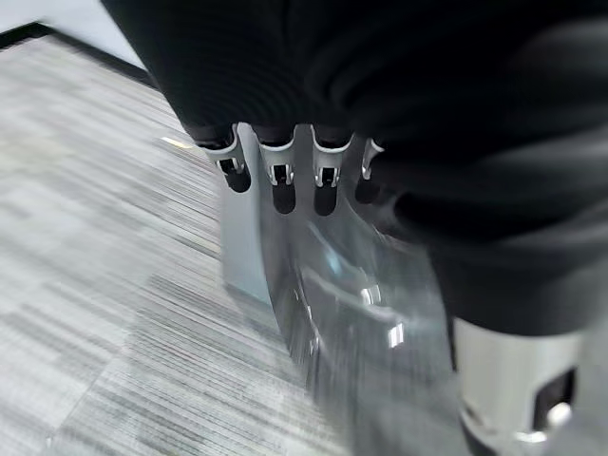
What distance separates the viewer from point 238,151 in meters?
0.149

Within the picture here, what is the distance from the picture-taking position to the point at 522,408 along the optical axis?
0.077 metres

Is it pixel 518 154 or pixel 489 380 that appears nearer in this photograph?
pixel 518 154

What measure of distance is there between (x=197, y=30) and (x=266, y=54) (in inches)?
0.68

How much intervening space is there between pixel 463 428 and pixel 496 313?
44 millimetres

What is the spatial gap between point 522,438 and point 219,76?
0.132 m

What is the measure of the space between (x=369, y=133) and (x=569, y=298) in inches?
2.29

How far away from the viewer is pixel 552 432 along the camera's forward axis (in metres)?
0.081

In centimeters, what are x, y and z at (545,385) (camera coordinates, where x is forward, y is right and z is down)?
(7.3, 5.8, 3.5)

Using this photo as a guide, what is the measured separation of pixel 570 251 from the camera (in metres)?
0.061

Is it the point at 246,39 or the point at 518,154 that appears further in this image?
the point at 246,39

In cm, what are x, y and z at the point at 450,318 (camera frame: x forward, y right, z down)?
(8.4, 4.0, 2.1)

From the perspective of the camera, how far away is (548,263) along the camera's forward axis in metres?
0.060

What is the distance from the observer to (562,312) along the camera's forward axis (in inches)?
2.63

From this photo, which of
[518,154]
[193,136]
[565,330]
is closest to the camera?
[518,154]

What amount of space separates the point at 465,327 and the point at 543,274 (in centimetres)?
2.5

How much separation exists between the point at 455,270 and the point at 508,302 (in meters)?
0.013

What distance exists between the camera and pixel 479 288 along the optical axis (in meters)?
0.068

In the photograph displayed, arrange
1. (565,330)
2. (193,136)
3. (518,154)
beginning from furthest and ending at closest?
(193,136) > (565,330) > (518,154)

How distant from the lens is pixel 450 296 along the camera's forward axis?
8.0 cm

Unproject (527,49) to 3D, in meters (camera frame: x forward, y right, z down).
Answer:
(0.039, 0.029, -0.026)

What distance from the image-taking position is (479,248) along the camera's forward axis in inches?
2.42
